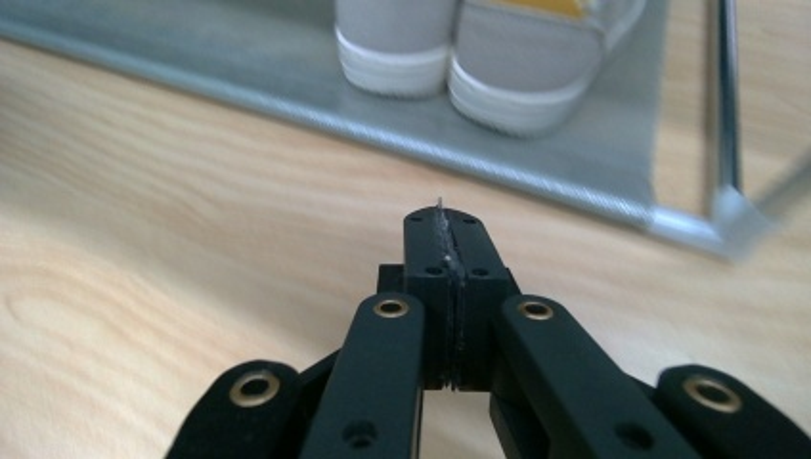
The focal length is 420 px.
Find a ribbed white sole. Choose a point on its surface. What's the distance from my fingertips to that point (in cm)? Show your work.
Where the fingertips would meet: at (437, 253), depth ≈ 11.2 cm
Ribbed white sole: at (400, 75), depth ≈ 18.9 cm
Forward = object depth - fingertip depth = 18.9 - 11.2 = 7.7 cm
Right of the fingertips ≈ -1.1 cm
Down from the fingertips ≈ -7.7 cm
Straight-line distance = √(forward² + right² + down²) = √(7.7² + (-1.1)² + (-7.7)²) = 10.9 cm
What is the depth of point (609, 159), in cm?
18.1
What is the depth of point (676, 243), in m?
0.16
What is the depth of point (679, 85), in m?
0.21
